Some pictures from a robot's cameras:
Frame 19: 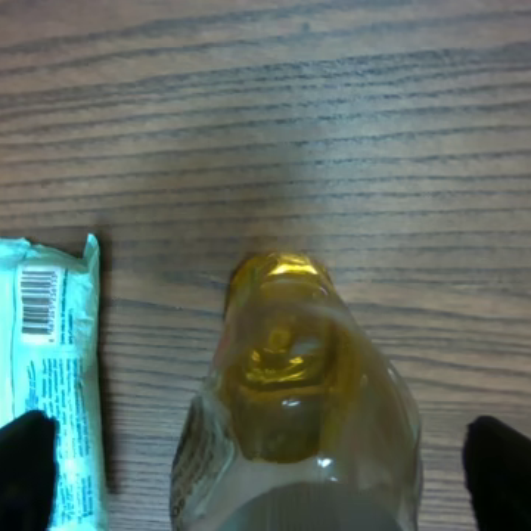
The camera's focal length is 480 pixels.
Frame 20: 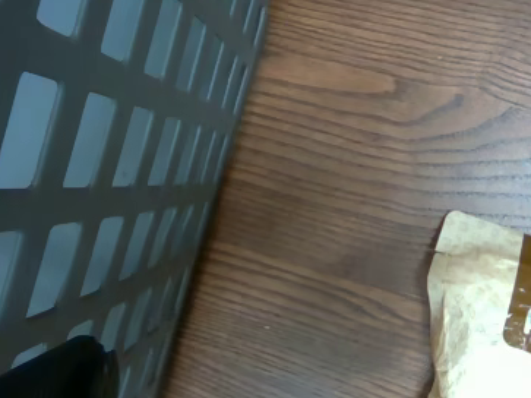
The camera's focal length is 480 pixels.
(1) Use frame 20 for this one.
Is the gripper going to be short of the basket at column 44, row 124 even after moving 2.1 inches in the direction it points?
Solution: No
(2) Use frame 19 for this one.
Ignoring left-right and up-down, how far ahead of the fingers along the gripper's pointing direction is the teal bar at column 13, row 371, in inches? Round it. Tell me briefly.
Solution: 3 inches or so.
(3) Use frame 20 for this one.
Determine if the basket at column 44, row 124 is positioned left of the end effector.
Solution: Yes
